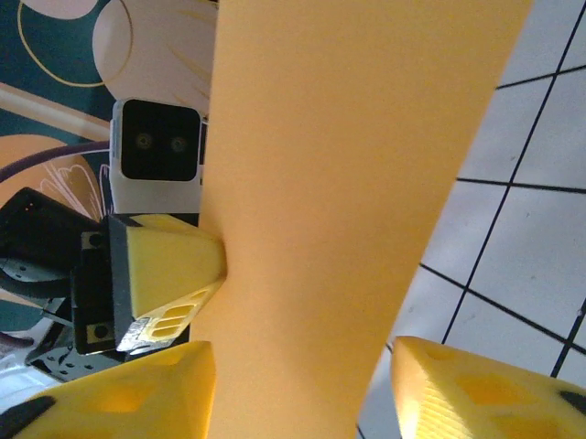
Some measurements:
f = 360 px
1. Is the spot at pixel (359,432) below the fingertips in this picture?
yes
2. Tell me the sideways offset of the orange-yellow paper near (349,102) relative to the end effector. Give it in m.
right by 0.011 meters
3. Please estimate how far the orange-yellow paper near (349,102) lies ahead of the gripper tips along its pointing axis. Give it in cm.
1.8 centimeters
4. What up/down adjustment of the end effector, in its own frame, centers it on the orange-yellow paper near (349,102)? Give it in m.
up by 0.060 meters
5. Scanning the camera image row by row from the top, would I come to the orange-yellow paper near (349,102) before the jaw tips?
yes
